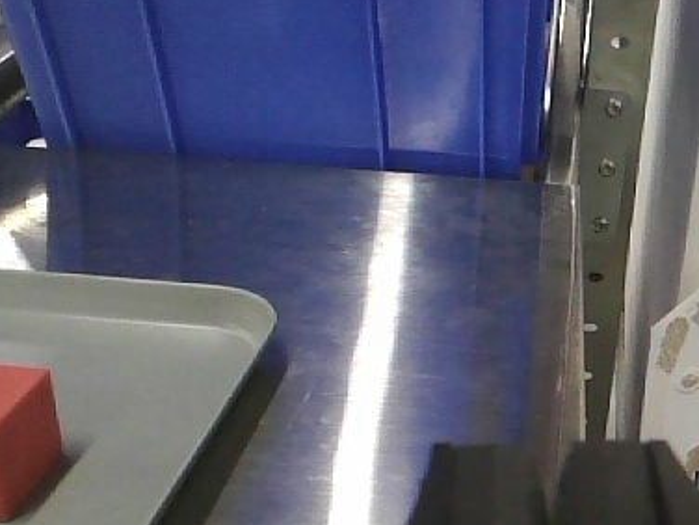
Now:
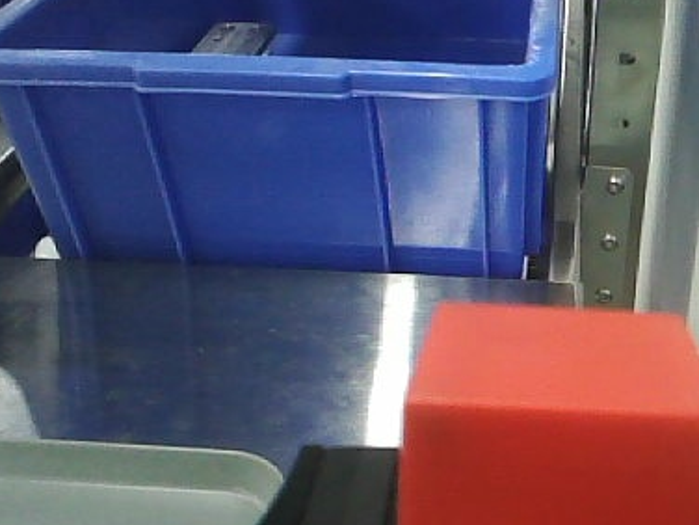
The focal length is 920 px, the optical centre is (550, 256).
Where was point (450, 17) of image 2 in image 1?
out of view
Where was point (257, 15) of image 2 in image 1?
out of view
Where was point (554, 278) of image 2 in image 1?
[552, 181]
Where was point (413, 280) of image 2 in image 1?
[409, 176]
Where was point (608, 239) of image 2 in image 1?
[606, 164]
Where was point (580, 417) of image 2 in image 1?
out of view
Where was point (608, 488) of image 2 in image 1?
moved
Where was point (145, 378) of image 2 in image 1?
[133, 242]
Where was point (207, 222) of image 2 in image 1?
[200, 112]
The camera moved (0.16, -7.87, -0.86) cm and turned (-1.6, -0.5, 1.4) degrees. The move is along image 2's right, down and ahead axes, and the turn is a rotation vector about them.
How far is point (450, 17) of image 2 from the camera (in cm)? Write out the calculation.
Match in image 1: out of view, so can't triangulate
Estimated depth ≈ 94.7 cm
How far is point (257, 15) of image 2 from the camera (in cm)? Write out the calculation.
Match in image 1: out of view, so can't triangulate
Estimated depth ≈ 94.6 cm
